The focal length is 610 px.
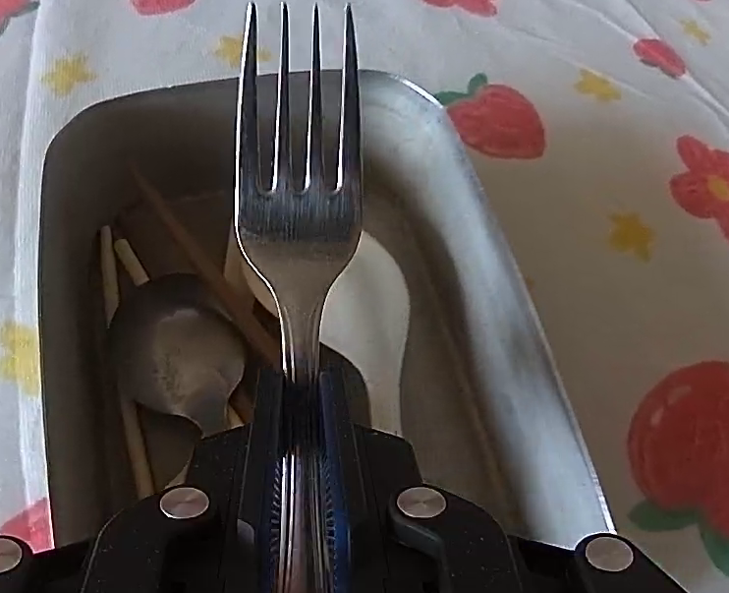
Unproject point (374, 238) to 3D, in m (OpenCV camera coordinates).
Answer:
(0.004, -0.021, 0.217)

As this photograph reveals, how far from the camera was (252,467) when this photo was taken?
0.09 meters

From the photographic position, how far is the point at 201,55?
0.26 metres

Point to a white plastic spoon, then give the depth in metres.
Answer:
(372, 304), 0.201 metres

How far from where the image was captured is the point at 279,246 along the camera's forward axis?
129 millimetres

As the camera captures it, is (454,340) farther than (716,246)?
No

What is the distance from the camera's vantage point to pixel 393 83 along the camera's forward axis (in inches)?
7.25

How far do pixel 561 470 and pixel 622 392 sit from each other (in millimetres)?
75

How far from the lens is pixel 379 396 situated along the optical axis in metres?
0.19

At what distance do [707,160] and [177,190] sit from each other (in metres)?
0.26

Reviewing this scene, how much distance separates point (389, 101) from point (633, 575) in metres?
0.16

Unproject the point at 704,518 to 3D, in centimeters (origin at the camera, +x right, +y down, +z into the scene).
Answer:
(12.6, 8.3, 18.6)

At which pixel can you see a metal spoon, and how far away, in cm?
[176,353], 17.9 cm

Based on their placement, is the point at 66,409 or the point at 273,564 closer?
the point at 273,564

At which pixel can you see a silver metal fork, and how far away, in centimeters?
(300, 223), 13.0 centimeters

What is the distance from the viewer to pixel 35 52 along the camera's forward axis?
0.802 ft

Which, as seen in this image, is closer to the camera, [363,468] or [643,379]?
[363,468]

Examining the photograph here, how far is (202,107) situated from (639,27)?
29.2 cm

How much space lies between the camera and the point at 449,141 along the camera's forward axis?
0.18 m

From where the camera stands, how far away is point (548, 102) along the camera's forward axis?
0.27 metres
